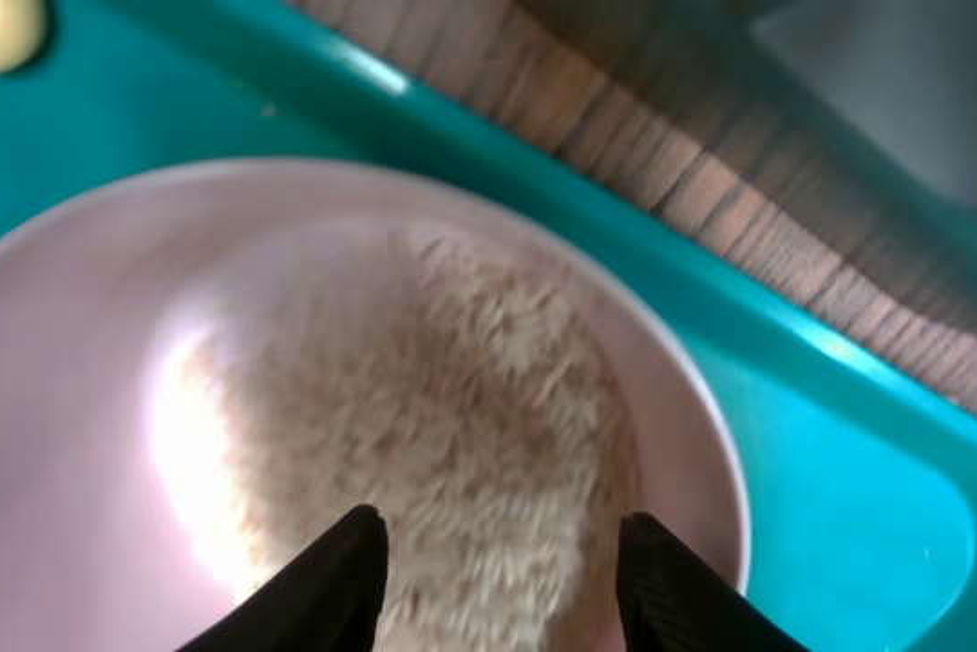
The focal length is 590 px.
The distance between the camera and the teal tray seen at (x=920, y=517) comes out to fourteen centimetres.
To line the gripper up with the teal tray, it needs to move ten centimetres right.
